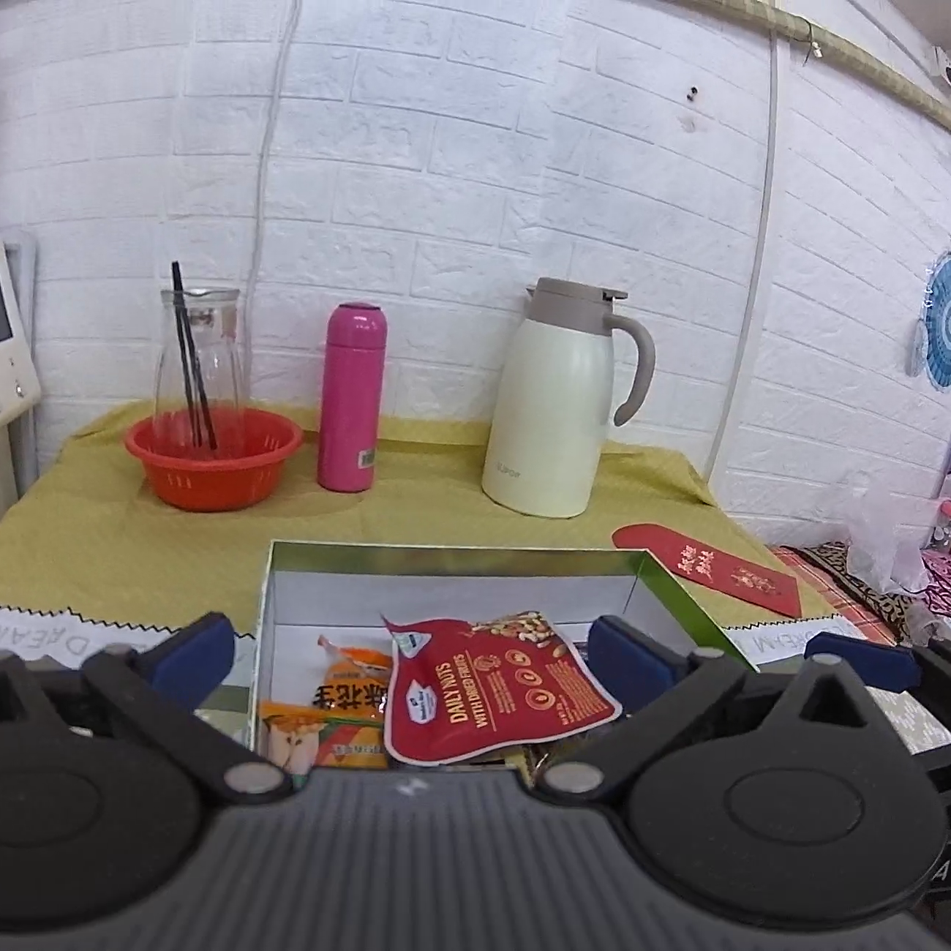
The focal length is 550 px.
Prompt: Which is farther away in this picture, the orange basket at pixel column 186, row 483 or the cream thermos jug at pixel column 551, row 418?
A: the cream thermos jug
B: the orange basket
Response: A

Prompt: How wide must the gripper open to fit around the pink bottle at pixel column 356, row 331?
A: 4.3 centimetres
B: 9.0 centimetres
C: 6.2 centimetres
Response: C

Prompt: Along whichever side is longest, how long is the pink bottle at pixel column 356, row 331?
A: 40.2 centimetres
B: 20.3 centimetres
C: 10.3 centimetres
Response: B

Prompt: What's the distance to the pink bottle at pixel column 356, row 331 from the camera position?
A: 24.7 centimetres
B: 36.3 centimetres
C: 53.4 centimetres
Response: C

